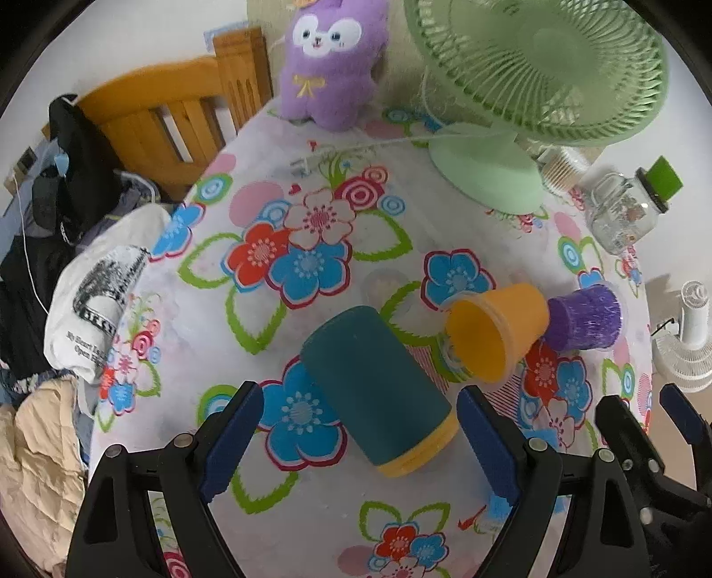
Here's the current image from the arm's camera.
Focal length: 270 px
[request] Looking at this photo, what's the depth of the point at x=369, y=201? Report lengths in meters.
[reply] 0.270 meters
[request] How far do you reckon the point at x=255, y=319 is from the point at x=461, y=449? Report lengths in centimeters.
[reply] 20.6 centimeters
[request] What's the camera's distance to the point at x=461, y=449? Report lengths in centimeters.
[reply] 19.5 centimeters
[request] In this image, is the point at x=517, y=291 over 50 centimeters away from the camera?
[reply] No
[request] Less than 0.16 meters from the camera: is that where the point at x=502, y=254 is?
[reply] No
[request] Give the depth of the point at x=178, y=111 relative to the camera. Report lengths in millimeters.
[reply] 347 millimeters
